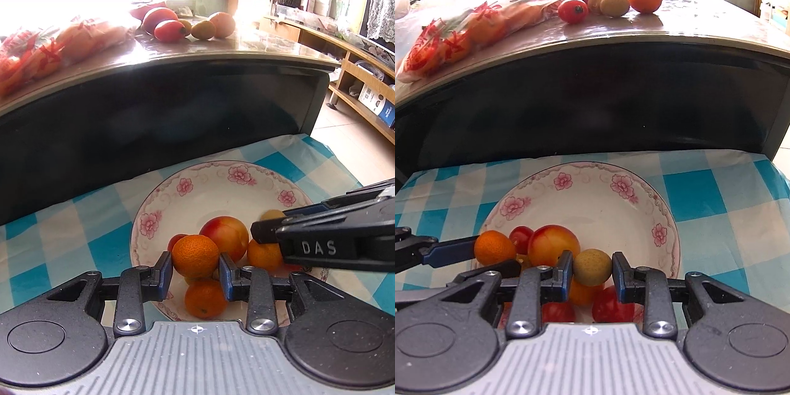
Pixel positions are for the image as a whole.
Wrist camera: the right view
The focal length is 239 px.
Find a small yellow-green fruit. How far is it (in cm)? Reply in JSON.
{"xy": [593, 266], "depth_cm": 12.3}
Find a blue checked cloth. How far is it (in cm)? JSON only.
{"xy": [716, 203], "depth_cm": 21.1}
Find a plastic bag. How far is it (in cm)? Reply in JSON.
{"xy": [438, 40], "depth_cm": 17.1}
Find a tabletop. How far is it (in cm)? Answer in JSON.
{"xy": [684, 27], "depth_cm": 14.2}
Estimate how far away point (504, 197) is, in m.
0.23
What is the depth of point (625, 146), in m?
0.26
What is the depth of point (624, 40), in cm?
14.4
